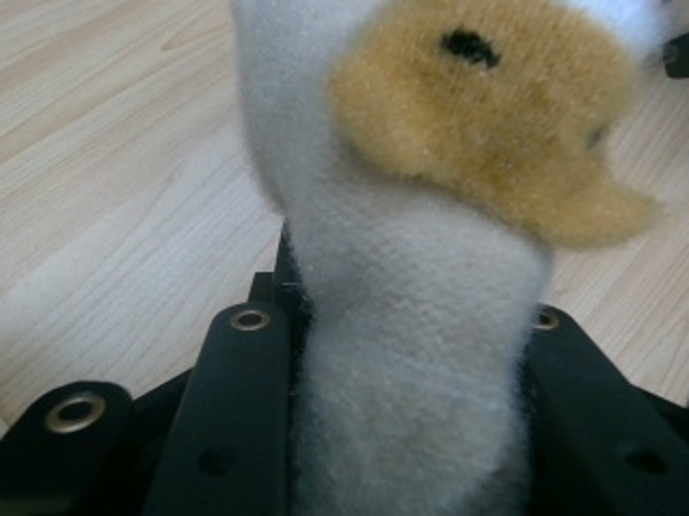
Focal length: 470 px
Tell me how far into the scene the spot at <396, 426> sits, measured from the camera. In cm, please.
about 6.7 centimetres
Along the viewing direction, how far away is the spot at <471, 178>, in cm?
about 6.5 centimetres
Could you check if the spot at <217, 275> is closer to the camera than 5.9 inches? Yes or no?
no
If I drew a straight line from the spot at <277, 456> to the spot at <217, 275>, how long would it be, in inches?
about 6.6 inches
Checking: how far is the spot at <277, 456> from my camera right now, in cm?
about 5.3 centimetres
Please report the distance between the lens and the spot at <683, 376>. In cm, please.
about 23.0 centimetres
